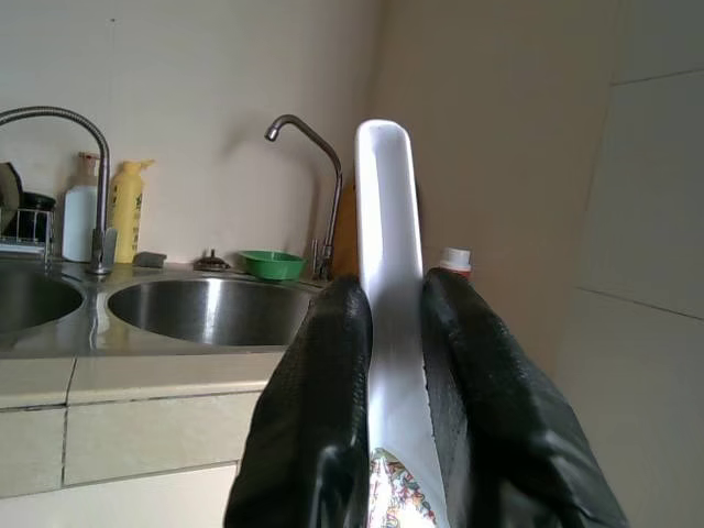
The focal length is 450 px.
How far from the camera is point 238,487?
60 mm

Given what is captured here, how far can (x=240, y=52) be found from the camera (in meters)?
0.897

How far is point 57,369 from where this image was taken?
372 millimetres

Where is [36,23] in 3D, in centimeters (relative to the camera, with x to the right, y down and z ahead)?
(-54.6, -40.9, 77.3)

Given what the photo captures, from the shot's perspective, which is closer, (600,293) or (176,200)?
(600,293)

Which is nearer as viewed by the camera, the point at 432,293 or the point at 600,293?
the point at 432,293

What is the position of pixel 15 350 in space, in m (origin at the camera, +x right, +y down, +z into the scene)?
(-0.302, 0.082, 0.399)

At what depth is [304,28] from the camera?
3.114ft

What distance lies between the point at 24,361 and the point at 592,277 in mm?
594

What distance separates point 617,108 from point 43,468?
67.3cm

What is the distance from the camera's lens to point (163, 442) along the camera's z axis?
0.376 metres

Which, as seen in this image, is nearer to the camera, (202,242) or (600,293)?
(600,293)

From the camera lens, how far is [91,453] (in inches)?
13.76

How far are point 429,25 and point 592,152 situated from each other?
0.469 meters

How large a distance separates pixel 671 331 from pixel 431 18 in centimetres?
69.5

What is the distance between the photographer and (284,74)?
945 mm

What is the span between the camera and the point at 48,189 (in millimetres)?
791

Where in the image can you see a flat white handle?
[386, 254]
